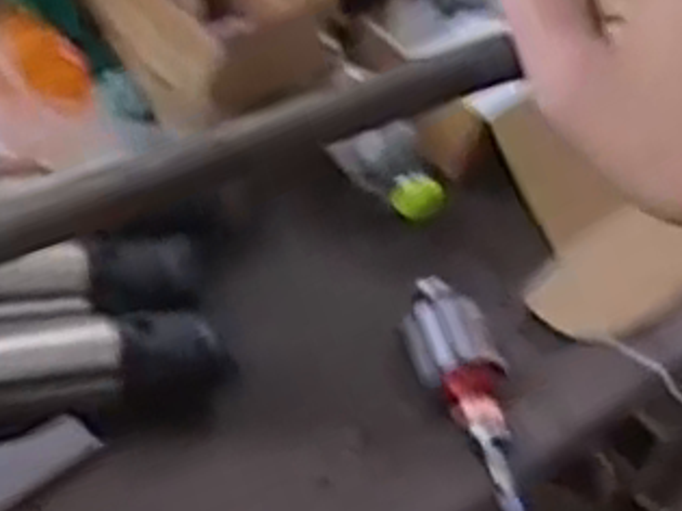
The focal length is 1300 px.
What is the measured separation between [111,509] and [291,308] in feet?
0.65

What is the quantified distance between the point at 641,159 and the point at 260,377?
1.721 feet

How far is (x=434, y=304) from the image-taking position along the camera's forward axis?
34.82 inches

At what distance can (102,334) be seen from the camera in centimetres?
77.4

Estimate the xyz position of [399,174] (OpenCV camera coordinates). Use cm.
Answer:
(4.2, -5.9, 96.1)

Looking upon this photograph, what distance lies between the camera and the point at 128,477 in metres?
0.78

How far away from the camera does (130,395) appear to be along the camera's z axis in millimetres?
779

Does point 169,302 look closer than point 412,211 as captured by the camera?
Yes

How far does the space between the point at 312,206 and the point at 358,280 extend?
0.209ft

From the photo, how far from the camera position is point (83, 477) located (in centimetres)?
76.3

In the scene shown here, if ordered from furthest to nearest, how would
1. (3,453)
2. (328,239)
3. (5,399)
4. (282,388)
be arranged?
(328,239), (282,388), (5,399), (3,453)

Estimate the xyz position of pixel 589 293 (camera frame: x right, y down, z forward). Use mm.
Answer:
(173, 27, 942)

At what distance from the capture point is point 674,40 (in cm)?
34.4

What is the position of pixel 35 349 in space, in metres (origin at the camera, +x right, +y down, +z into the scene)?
(-0.182, 0.056, 0.760)

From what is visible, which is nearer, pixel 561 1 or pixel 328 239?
pixel 561 1

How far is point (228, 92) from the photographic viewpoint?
2.949ft

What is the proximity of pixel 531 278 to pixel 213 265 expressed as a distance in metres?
0.24

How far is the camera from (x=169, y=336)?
786mm

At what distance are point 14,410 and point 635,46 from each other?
51.8 centimetres

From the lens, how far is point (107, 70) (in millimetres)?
935

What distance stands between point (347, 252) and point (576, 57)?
23.41 inches

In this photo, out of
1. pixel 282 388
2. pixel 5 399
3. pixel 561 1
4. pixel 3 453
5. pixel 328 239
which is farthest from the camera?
pixel 328 239

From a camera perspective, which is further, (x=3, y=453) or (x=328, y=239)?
(x=328, y=239)
